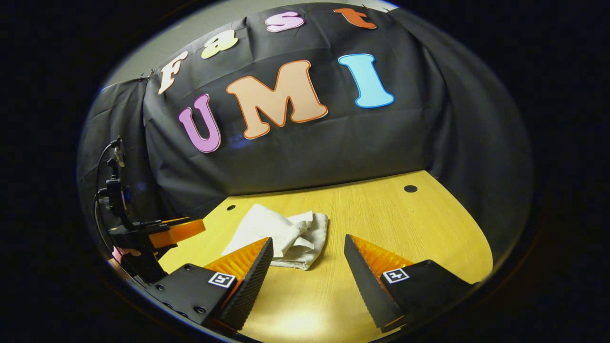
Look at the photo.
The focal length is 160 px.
Query: So how far away from us is the table at <381, 224> in this picture, in centimetres? Format: JSON
Result: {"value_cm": 39.0}
Query: So how far away from us is the point at <273, 270> in this picture, in centimetres? Format: JSON
Result: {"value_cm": 33.2}
Query: So how far away from us is the point at <362, 99> in this picture, in centimetres? Format: JSON
Result: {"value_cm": 48.9}
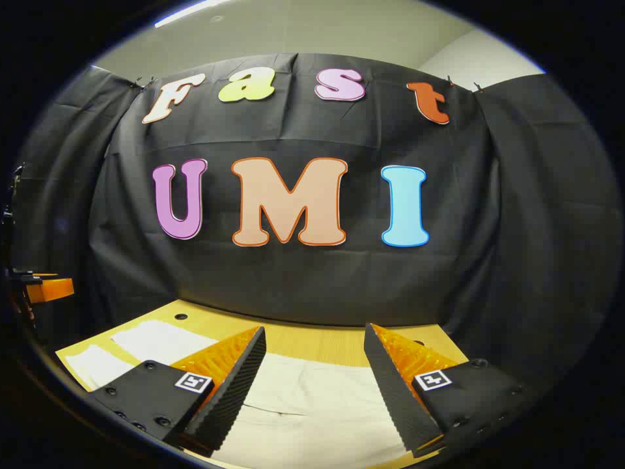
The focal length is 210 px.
Query: So how far away from us is the point at <404, 109> in this picture, in centimetres? Format: JSON
Result: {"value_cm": 59.6}
Query: So how far away from us is the point at <155, 242> in this picture, in centimetres? Format: JSON
Result: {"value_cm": 66.4}
Query: So how far away from us is the point at <206, 154> in this picture, in centimetres? Format: JSON
Result: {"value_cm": 60.6}
